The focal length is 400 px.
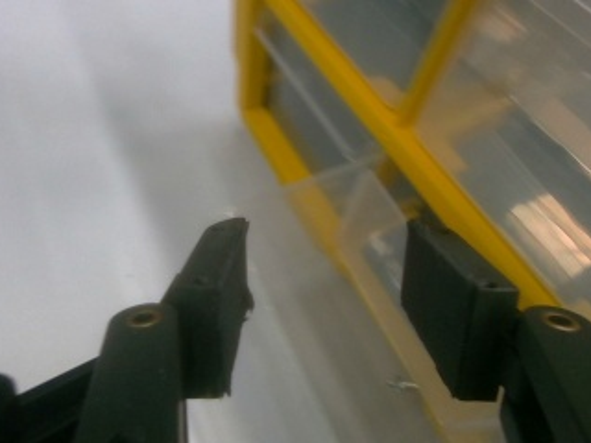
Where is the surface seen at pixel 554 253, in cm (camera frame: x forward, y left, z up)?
(13.3, -8.6, -1.1)

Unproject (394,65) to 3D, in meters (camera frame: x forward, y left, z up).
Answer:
(0.171, -0.042, 0.066)

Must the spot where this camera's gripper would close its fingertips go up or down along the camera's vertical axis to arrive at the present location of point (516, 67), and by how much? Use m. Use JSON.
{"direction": "up", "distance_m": 0.055}

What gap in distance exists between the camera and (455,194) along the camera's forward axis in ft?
0.512

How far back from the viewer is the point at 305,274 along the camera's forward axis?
0.264 m

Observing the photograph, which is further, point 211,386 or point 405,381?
point 405,381

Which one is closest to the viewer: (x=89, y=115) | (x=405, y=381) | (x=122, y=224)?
(x=405, y=381)

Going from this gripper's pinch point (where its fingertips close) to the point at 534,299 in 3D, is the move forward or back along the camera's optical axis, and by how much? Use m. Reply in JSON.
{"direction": "forward", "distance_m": 0.025}

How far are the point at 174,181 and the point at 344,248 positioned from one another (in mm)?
132

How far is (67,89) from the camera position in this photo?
31.7 cm

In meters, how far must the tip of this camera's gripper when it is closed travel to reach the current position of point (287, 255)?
0.158

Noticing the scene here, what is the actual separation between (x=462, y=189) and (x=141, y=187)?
8.37 inches

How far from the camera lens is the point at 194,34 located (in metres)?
0.374

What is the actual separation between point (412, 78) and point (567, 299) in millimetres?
98

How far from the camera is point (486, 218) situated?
0.150 metres

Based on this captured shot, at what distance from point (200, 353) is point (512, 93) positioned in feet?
0.408

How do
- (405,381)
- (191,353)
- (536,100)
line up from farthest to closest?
(405,381) > (536,100) > (191,353)

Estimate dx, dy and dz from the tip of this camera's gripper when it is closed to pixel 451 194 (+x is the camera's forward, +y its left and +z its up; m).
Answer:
(0.044, -0.053, 0.017)

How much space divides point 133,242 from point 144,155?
0.072 m

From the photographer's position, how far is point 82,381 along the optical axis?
6.4 cm

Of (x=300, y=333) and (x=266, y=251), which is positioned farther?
(x=266, y=251)

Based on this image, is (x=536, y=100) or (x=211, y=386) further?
(x=536, y=100)

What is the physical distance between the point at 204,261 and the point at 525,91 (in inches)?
4.46

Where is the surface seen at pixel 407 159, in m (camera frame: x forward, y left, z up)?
(0.169, -0.047, 0.026)

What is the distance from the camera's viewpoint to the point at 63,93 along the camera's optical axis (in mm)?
314

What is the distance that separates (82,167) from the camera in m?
0.281

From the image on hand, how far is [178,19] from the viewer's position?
382 millimetres
